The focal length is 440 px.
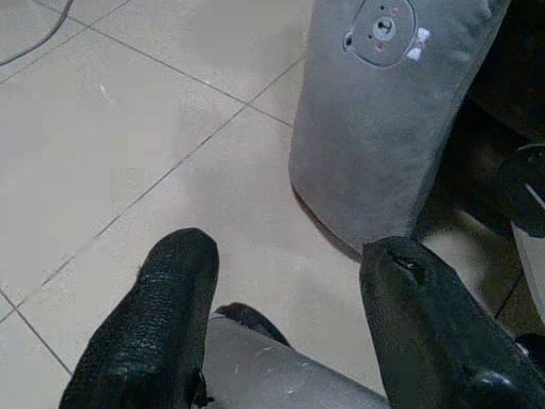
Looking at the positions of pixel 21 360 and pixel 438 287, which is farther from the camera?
pixel 21 360

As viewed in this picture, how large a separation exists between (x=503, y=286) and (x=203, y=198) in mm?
494

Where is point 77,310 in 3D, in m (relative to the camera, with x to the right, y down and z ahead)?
(-0.310, 0.168, 0.675)

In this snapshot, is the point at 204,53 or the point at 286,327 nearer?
the point at 286,327

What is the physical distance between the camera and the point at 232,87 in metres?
0.94

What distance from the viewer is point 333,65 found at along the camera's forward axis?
0.52 m

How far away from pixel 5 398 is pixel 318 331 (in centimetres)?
46.2

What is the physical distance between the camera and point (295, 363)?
0.635 ft

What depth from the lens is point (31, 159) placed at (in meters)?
0.87

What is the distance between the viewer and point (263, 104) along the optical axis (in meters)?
0.90

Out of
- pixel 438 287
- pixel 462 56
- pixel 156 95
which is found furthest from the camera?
pixel 156 95

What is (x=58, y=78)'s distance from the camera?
1014 mm

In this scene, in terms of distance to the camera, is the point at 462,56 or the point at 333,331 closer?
the point at 462,56

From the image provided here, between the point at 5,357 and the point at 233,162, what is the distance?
0.49 metres

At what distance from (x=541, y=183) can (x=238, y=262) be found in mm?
430

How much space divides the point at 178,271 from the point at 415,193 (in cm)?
51.5

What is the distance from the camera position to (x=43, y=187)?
0.83 m

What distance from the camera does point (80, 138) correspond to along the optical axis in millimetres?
894

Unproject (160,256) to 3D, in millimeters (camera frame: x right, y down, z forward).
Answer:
(-21, 10, 80)

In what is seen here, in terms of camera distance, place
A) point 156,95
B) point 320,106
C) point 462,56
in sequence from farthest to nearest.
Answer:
point 156,95 > point 320,106 > point 462,56

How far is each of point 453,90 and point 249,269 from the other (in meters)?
0.39

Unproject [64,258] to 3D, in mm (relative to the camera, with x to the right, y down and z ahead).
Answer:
(-357, 94, 732)

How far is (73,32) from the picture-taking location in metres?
1.12
